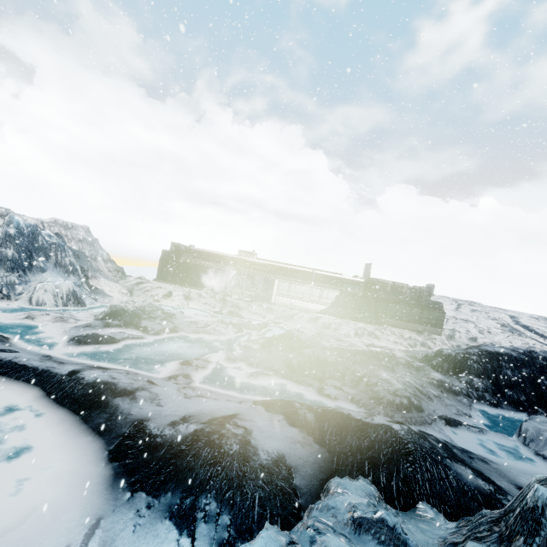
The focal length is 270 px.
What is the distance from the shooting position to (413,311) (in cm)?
2930

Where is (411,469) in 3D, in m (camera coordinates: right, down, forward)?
(3.36, 4.78, 6.66)

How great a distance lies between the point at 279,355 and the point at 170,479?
9.21 metres

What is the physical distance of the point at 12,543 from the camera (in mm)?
4371

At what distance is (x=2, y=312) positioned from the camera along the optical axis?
14.9m

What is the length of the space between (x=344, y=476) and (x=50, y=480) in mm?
6362

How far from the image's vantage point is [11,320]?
44.9 ft

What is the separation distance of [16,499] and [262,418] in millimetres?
5494

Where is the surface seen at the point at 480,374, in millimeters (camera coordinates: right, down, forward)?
(12326, 6023, 16266)

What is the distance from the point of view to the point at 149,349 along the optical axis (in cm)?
1395

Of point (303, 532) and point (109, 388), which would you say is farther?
point (109, 388)

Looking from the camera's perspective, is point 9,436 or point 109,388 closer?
point 9,436

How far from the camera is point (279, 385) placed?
40.1 ft

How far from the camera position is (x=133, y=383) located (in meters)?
9.07

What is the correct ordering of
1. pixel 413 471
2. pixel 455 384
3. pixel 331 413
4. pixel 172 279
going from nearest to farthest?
pixel 413 471, pixel 331 413, pixel 455 384, pixel 172 279

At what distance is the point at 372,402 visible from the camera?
1140cm

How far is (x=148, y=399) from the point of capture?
8.39 metres

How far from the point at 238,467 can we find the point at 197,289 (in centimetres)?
2642

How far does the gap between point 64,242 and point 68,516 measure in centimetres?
2689

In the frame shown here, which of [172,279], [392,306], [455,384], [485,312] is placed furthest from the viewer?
[485,312]

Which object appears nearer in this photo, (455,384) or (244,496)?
(244,496)

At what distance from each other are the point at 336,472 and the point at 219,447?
2.91m

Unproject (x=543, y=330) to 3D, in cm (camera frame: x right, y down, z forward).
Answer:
(4058, 855, 4116)
